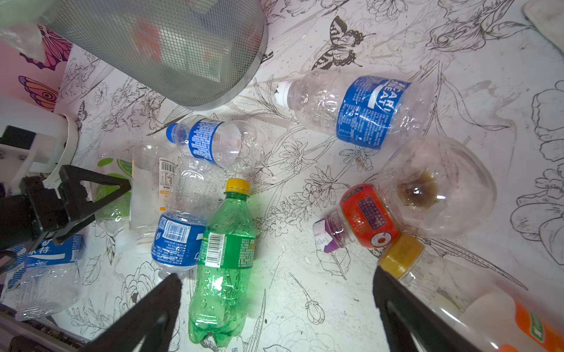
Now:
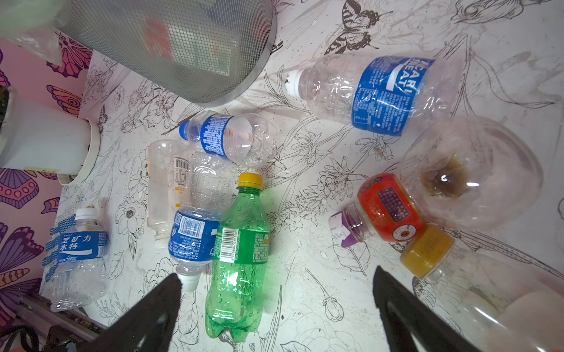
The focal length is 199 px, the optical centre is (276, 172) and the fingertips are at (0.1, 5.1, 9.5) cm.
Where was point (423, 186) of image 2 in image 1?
[398, 197]
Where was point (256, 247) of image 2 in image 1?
[242, 252]
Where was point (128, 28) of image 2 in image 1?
[118, 29]
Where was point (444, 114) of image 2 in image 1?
[418, 133]
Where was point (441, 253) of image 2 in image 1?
[413, 258]
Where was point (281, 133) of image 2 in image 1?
[269, 140]
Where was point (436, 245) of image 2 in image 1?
[409, 251]
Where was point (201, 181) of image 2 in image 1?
[188, 185]
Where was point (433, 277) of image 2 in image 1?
[405, 280]
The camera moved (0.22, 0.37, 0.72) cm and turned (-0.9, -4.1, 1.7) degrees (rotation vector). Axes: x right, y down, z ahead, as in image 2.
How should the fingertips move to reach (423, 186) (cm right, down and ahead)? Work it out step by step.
Match in image 1: (398, 197)
Lens distortion: small
Without the rotation = (398, 197) rotated by (0.9, 4.1, -1.7) degrees = (419, 191)
Parallax in y = 191 - 186 = 5 px, too small to triangulate
Estimated depth ≈ 16.0 cm
Right of the camera = (x - centre x) · depth / focal length = (423 - 276) · 16.0 / 199 = 11.8 cm
Down from the camera = (y - centre y) · depth / focal length = (186 - 172) · 16.0 / 199 = 1.1 cm
From the fingertips = (right, down, depth) - fingertips = (11.8, 1.1, 16.0) - (0.1, 5.1, 9.5) = (11.7, -4.0, 6.5) cm
If I closed now, would that point be between the fingertips? no
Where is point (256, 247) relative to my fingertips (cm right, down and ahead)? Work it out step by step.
Match in image 1: (242, 252)
Lens distortion: small
Without the rotation = (242, 252) rotated by (0.9, 4.1, -1.7) degrees = (259, 248)
Parallax in x = 259 - 256 = 3 px, too small to triangulate
Estimated depth ≈ 20.9 cm
Right of the camera ≈ -2.1 cm
Down from the camera ≈ 7.3 cm
From the fingertips = (right, down, depth) - fingertips = (-2.1, 7.3, 20.9) - (0.1, 5.1, 9.5) = (-2.2, 2.2, 11.4) cm
If I closed now, would that point be between the fingertips? no
